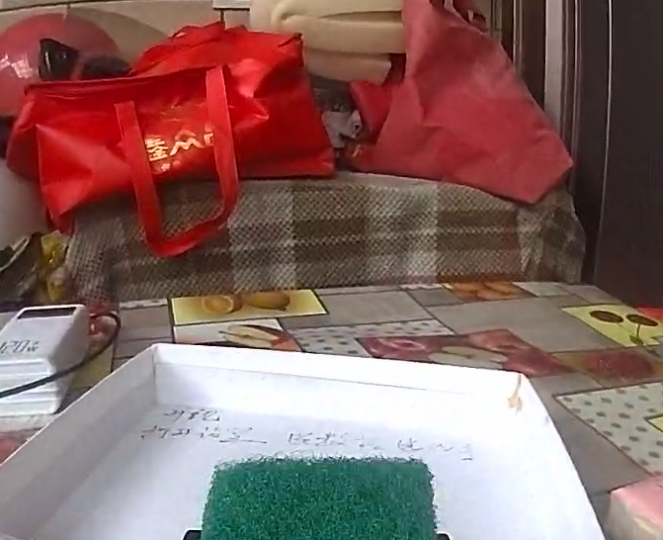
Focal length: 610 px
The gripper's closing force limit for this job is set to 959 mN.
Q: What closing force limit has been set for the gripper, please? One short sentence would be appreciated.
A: The gripper's closing force limit is 959 mN.
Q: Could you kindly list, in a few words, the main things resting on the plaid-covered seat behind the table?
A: Red bag with handles, pinkish-red bag
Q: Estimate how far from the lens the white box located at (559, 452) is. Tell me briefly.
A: Along the camera's viewing axis, the white box located at (559, 452) is 271 mm out.
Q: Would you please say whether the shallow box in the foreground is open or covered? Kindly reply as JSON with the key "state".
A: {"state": "open"}
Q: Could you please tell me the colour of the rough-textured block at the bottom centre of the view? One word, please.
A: Green
